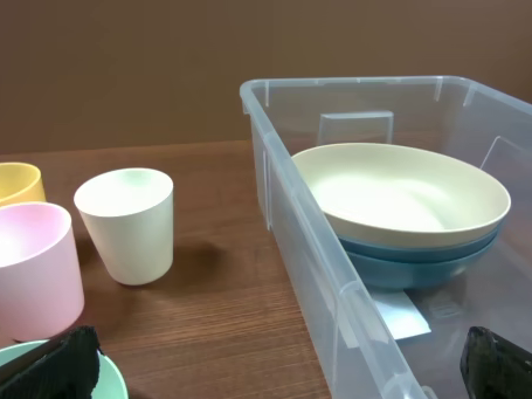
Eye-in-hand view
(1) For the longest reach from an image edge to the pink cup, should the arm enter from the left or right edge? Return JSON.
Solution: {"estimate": "right"}
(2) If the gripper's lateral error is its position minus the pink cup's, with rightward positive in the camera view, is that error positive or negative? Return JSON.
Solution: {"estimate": "positive"}
